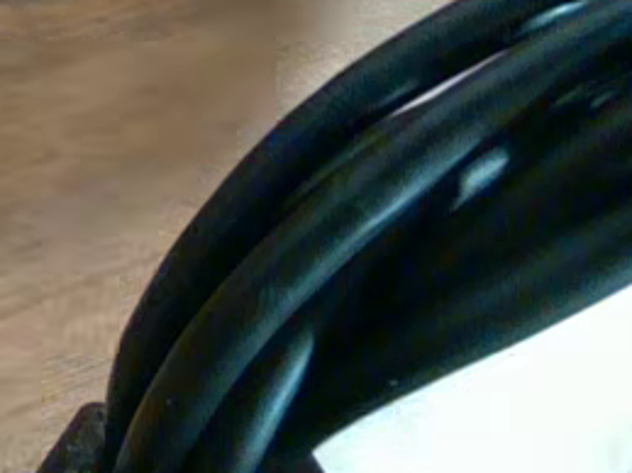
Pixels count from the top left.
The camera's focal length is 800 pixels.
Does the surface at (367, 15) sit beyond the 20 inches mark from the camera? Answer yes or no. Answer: No
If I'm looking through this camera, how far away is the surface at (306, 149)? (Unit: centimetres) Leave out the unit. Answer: 8.2
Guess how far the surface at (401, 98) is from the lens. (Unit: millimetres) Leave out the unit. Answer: 84
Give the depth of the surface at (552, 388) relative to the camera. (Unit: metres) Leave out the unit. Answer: 0.281
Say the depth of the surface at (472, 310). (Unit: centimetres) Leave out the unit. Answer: 7.8
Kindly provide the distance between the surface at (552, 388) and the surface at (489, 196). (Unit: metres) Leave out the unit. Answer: 0.218
